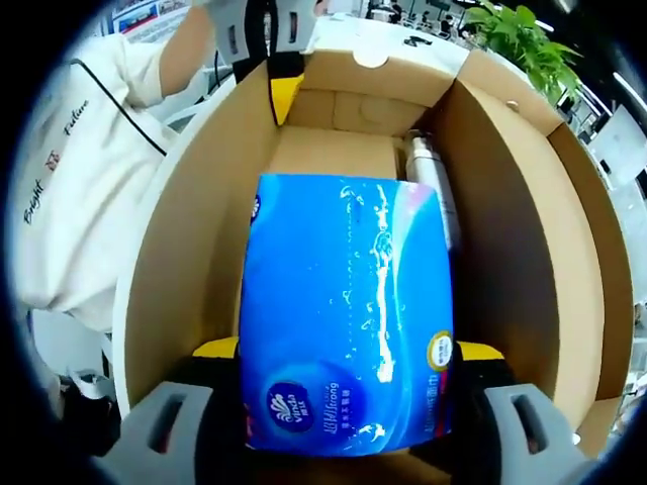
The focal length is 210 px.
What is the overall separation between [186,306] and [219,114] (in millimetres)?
91

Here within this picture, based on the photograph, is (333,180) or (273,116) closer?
(333,180)

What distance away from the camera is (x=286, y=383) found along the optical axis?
0.065 m

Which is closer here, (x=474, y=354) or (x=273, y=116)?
(x=474, y=354)

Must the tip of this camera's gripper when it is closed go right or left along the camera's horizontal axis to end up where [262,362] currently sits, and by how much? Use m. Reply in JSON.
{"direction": "left", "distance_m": 0.040}

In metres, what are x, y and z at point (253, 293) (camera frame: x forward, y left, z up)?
(0.078, 0.034, -0.019)

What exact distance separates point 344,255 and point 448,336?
0.184 feet

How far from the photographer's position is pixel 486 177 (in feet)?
0.340

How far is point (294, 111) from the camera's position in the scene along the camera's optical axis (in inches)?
6.78

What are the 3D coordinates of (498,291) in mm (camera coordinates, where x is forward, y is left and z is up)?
(90, -86, -24)

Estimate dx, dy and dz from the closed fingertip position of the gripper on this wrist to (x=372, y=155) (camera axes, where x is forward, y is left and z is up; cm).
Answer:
(5.5, -1.9, 14.0)

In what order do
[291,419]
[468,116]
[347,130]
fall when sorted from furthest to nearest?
[347,130] → [468,116] → [291,419]

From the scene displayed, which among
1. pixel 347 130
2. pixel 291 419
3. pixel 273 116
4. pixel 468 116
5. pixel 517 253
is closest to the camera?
pixel 291 419

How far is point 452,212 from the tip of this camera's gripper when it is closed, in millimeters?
103

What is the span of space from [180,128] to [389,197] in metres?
0.522

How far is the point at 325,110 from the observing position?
0.171m

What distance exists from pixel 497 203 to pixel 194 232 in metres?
0.157

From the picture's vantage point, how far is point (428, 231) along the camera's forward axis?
92 millimetres

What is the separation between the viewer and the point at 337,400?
0.063 m

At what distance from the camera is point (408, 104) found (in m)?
0.153

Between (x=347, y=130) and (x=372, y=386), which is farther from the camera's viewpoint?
(x=347, y=130)

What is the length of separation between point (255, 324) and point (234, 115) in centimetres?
10.5

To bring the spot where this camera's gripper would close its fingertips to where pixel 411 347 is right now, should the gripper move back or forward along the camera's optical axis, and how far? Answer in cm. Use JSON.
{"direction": "back", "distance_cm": 5.6}

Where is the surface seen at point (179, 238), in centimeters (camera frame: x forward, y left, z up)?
(6.9, 6.5, 0.3)

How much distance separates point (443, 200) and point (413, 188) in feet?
0.160

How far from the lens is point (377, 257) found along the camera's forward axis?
0.279 feet

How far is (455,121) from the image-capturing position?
13.0 cm
